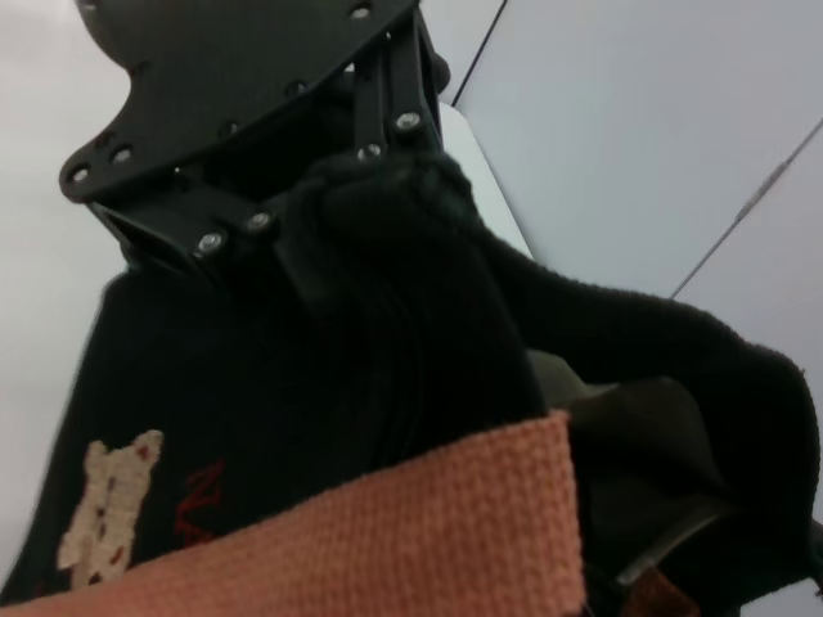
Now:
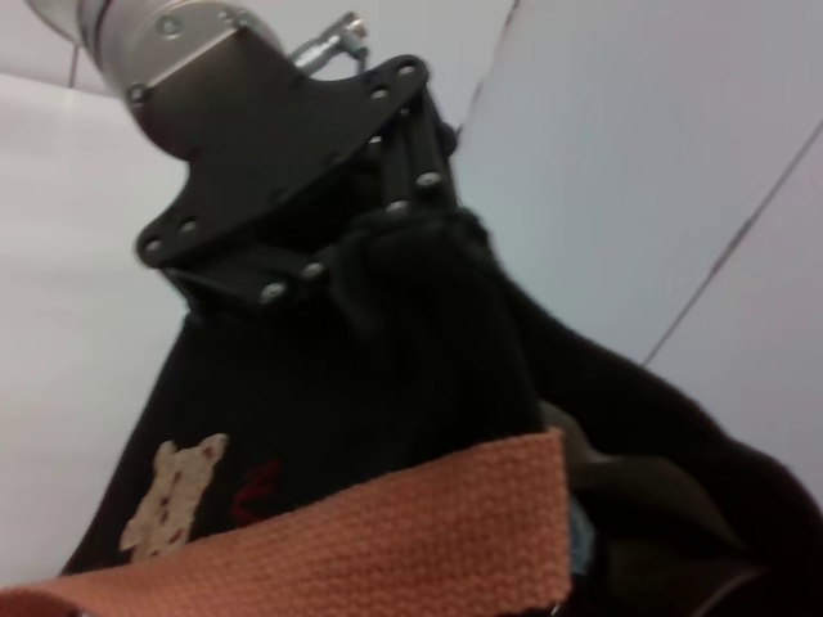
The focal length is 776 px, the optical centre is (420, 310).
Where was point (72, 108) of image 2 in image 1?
[61, 26]
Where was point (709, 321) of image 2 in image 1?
[728, 273]
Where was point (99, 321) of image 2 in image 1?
[84, 254]
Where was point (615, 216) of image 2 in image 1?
[633, 158]
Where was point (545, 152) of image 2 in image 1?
[562, 87]
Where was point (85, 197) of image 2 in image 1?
[72, 121]
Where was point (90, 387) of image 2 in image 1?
[73, 324]
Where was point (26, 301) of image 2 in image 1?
[6, 230]
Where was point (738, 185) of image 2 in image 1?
[768, 128]
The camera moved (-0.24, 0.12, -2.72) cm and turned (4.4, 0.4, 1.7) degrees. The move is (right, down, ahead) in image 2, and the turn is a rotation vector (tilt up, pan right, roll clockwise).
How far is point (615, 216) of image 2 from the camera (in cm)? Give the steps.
In image 1: (633, 158)
Lens distortion: small
Corrected for the turn = (633, 158) rotated by (-4.4, -0.4, -1.7) degrees = (621, 213)
Parallax in x = 621 − 615 = 6 px, too small to triangulate
Estimated depth ≈ 65.3 cm
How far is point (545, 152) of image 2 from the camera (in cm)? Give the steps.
In image 1: (562, 87)
Lens distortion: small
Corrected for the turn = (562, 87) rotated by (-4.4, -0.4, -1.7) degrees = (548, 147)
Parallax in y = 147 − 152 = -5 px, too small to triangulate
Estimated depth ≈ 75.2 cm
